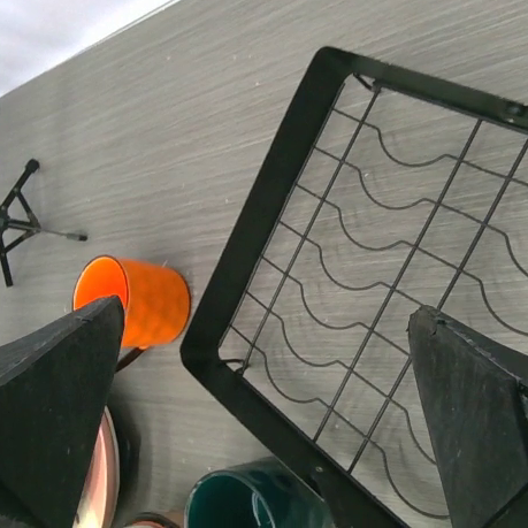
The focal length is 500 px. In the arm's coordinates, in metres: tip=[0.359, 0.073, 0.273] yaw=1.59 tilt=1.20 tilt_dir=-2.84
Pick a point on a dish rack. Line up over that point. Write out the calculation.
Dish rack: at (448, 199)
Spot straight below the gripper: (478, 342)
Error right in the picture ≈ -0.010 m
Error up in the picture ≈ 0.105 m
Picture right, in the arm's axes = (cos(yaw), sin(yaw)) = (cos(1.59), sin(1.59)) = (-0.019, 1.000)
Picture up, in the arm's axes = (-sin(yaw), cos(yaw)) = (-1.000, -0.019)
Move = error right * picture right + error up * picture up = -0.010 * (-0.019, 1.000) + 0.105 * (-1.000, -0.019) = (-0.105, -0.012) m
Target = tip + move = (0.359, 0.073) + (-0.105, -0.012) = (0.254, 0.061) m
Distance to move = sqrt((-0.105)^2 + (-0.012)^2) = 0.106 m
Already lined up (within 0.02 m)? 0.106 >= 0.02, so no
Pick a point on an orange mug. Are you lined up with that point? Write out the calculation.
Orange mug: at (150, 287)
Spot straight below the gripper: (478, 342)
Error right in the picture ≈ -0.282 m
Error up in the picture ≈ 0.057 m
Picture right, in the arm's axes = (cos(yaw), sin(yaw)) = (cos(1.59), sin(1.59)) = (-0.019, 1.000)
Picture up, in the arm's axes = (-sin(yaw), cos(yaw)) = (-1.000, -0.019)
Move = error right * picture right + error up * picture up = -0.282 * (-0.019, 1.000) + 0.057 * (-1.000, -0.019) = (-0.052, -0.283) m
Target = tip + move = (0.359, 0.073) + (-0.052, -0.283) = (0.307, -0.210) m
Distance to move = sqrt((-0.052)^2 + (-0.283)^2) = 0.288 m
Lined up (within 0.02 m)? 0.288 >= 0.02, so no
